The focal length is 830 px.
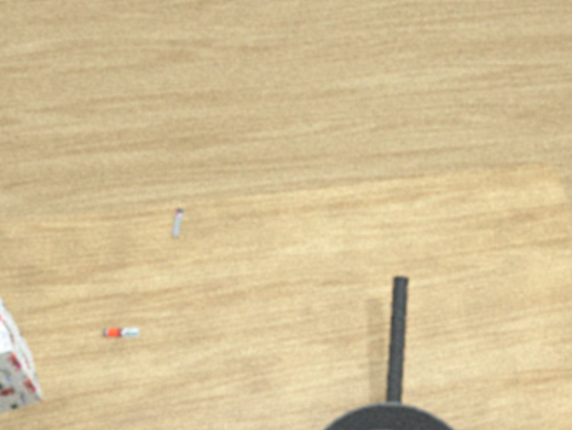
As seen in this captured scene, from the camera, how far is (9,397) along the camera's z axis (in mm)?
991

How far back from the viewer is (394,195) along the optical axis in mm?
1230

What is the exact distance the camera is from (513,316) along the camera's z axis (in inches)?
45.49

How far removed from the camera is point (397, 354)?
3.453 ft
